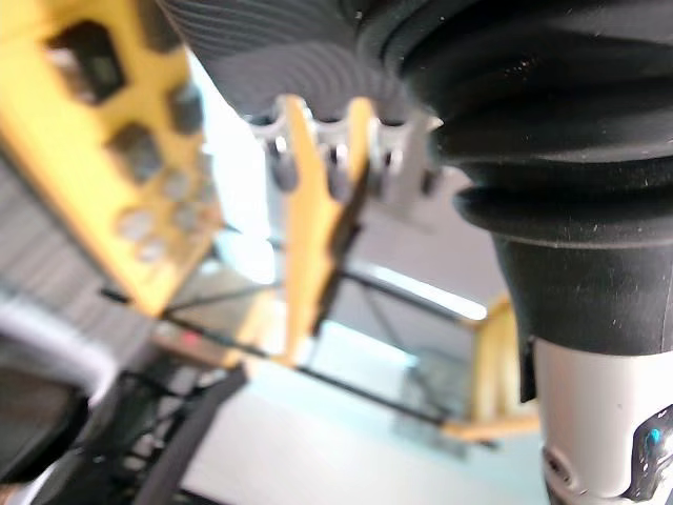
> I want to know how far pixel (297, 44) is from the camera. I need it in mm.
76 mm
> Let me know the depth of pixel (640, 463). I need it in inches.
3.9 in
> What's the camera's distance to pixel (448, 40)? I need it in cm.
6.0 cm
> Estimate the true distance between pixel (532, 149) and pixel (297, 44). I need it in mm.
58 mm
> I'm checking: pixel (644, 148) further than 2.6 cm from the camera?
yes
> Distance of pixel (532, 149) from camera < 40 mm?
no
